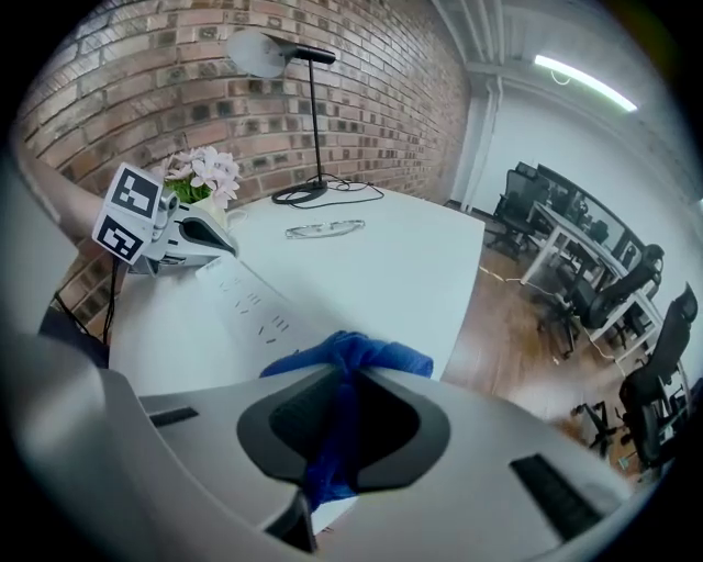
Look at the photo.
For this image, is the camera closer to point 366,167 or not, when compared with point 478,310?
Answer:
Yep
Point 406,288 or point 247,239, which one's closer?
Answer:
point 406,288
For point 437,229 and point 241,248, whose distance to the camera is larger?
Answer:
point 437,229
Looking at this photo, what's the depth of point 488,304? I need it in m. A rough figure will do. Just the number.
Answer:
1.13
